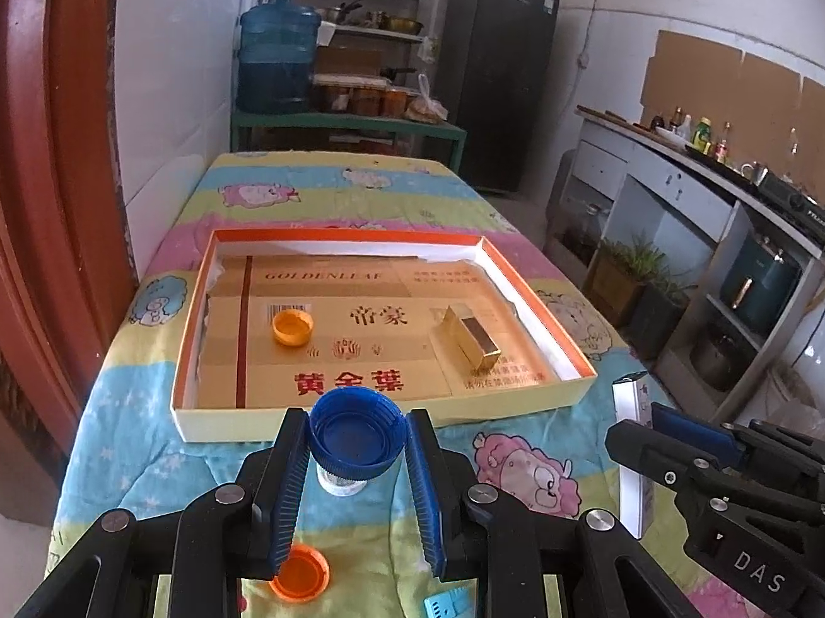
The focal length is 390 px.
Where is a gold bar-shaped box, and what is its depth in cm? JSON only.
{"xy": [472, 339], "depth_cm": 30.0}
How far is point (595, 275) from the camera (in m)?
1.394
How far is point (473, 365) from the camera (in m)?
0.298
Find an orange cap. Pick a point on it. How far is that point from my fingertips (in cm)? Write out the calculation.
Where the fingertips would meet: at (359, 420), depth ≈ 13.1 cm
Orange cap: at (291, 325), depth ≈ 29.4 cm
Forward = object depth - fingertip depth = 29.4 - 13.1 = 16.3 cm
Right of the fingertips ≈ -5.2 cm
Down from the fingertips ≈ -3.0 cm
Total distance = √(forward² + right² + down²) = √(16.3² + (-5.2)² + (-3.0)²) = 17.4 cm
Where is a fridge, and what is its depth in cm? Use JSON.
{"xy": [501, 83], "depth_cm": 192.4}
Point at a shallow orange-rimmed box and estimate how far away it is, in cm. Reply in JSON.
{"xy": [367, 341], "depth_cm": 30.4}
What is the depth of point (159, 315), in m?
0.302
